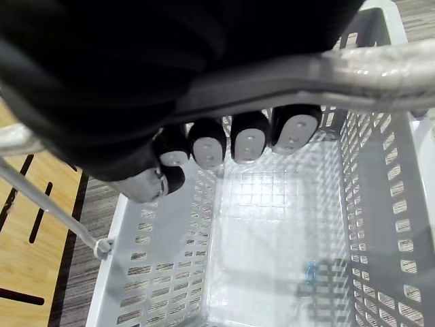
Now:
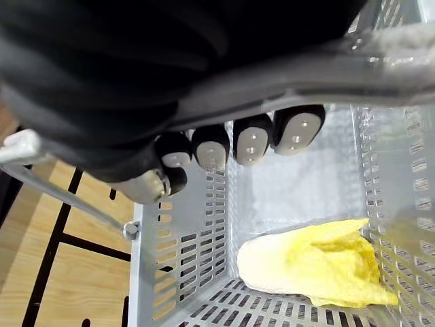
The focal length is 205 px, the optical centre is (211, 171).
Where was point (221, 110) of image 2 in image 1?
on the gripper
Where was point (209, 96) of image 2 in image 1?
moved
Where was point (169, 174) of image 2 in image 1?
on the gripper
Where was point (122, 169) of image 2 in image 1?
on the gripper
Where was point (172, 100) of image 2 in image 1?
on the gripper
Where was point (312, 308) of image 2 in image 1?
out of view
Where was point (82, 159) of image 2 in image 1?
on the gripper
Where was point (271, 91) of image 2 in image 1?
on the gripper
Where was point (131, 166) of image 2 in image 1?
on the gripper
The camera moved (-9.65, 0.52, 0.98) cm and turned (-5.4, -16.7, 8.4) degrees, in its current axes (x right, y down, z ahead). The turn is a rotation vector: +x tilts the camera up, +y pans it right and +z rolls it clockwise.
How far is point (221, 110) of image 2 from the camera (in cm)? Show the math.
In image 1: it moves with the camera, so can't triangulate
Estimated depth ≈ 6.8 cm
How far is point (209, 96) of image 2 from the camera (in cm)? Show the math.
In image 1: it moved, so can't triangulate
Estimated depth ≈ 6.5 cm
